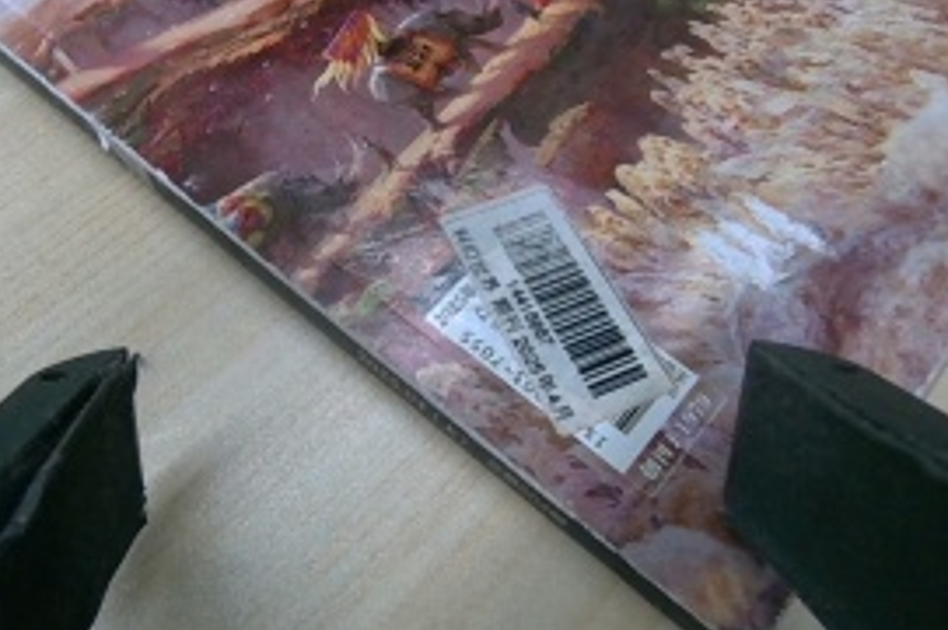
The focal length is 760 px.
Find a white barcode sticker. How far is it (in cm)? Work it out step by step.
Pixel: (561, 320)
Edge pixels: (495, 205), (618, 413)
Size in pixels = √((618 − 495)² + (413 − 205)²) = 242 px
Physical size ≈ 3.9 cm
Distance = focal length × physical size / size in pixels = 760 × 3.9 / 242 = 12.2 cm
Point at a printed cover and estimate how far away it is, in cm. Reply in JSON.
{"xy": [788, 96], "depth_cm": 13.5}
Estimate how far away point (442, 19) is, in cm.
14.5
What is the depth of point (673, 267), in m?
0.118
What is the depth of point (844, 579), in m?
0.072
